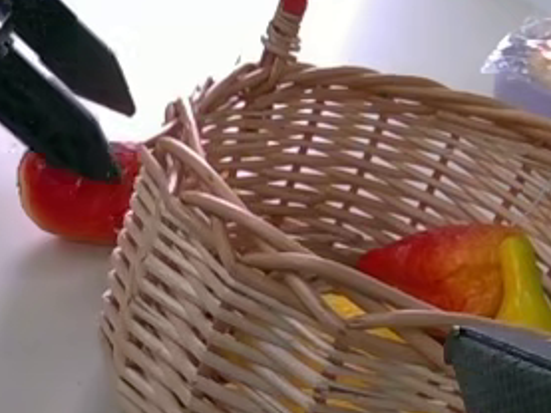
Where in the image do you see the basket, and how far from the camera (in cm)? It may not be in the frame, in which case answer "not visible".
[400, 412], 20.7 centimetres
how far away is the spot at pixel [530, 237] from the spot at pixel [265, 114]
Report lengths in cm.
Approximately 12.4 centimetres.
